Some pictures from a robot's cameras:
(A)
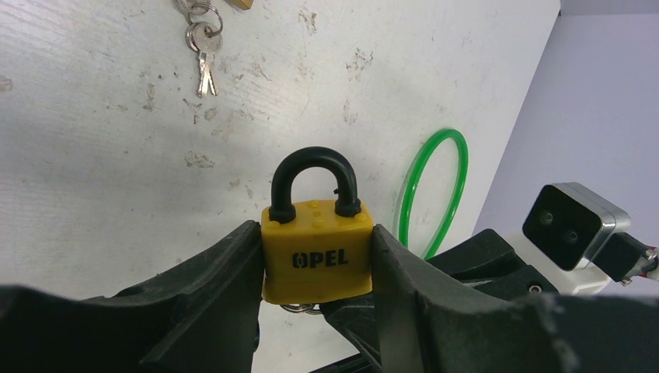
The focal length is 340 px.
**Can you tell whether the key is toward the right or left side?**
left

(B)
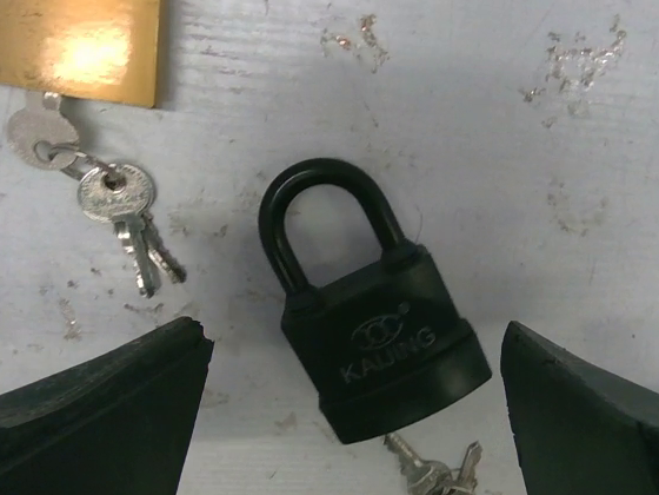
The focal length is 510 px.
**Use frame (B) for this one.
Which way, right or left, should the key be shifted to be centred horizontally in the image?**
right

